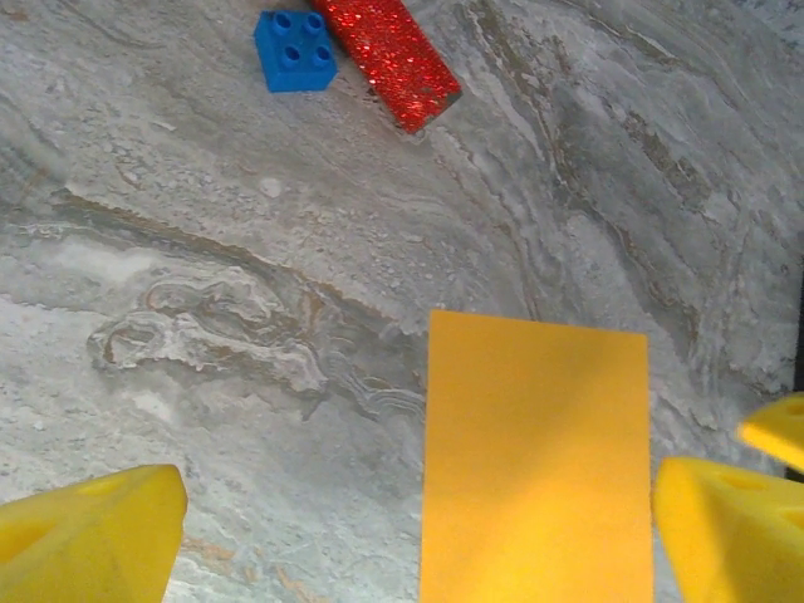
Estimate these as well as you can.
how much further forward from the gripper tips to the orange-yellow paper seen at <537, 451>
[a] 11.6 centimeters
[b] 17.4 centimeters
[b] 17.4 centimeters
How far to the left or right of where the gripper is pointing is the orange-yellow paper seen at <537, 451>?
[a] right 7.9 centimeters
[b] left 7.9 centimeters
[a] right 7.9 centimeters
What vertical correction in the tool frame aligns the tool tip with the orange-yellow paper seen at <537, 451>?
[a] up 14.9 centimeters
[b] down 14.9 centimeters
[b] down 14.9 centimeters
